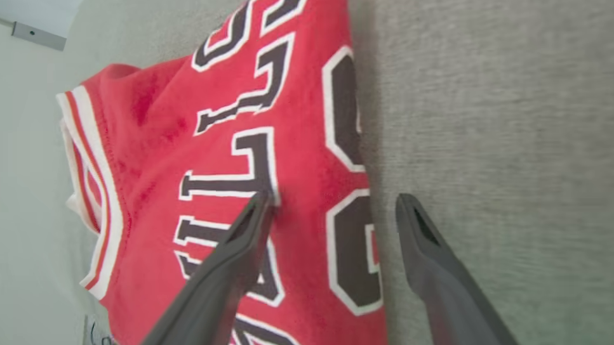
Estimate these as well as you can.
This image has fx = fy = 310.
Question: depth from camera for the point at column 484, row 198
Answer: Around 3.7 inches.

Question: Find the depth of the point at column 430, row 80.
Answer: Roughly 4.2 inches from the viewpoint.

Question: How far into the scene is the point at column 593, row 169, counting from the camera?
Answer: 3.1 inches or so.

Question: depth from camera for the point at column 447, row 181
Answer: Maybe 4.0 inches.

